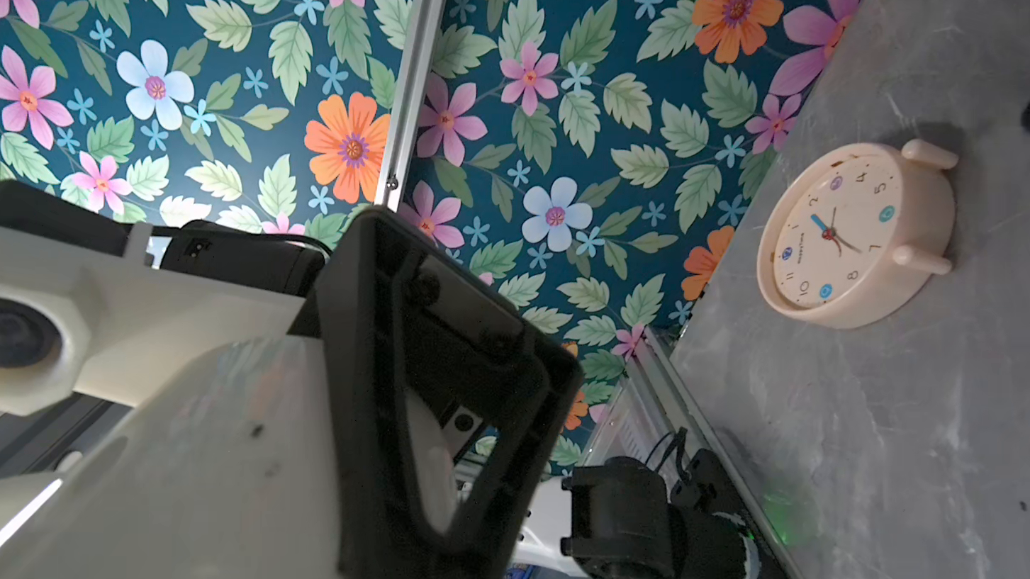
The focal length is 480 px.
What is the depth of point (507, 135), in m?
0.574
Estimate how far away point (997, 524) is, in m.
0.247
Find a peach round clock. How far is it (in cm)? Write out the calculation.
Pixel: (853, 234)
Edges: (853, 327), (858, 143)
Size in pixels = √((858 - 853)² + (327 - 143)²) = 184 px
Physical size ≈ 12.7 cm
Depth = focal length · physical size / size in pixels = 480 · 12.7 / 184 = 33.1 cm
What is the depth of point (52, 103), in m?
0.590
